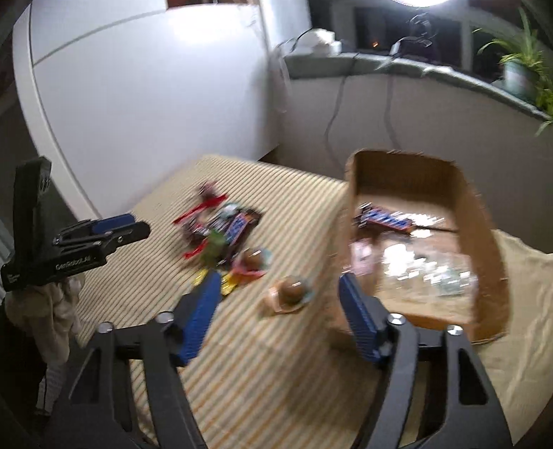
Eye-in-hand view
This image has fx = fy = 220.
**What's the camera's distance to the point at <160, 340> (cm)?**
5.8cm

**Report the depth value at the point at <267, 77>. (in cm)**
58.0cm

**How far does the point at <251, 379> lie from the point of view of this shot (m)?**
0.158m

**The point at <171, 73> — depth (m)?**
0.355m

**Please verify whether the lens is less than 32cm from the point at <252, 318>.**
Yep

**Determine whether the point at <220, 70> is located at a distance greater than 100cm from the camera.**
Nope

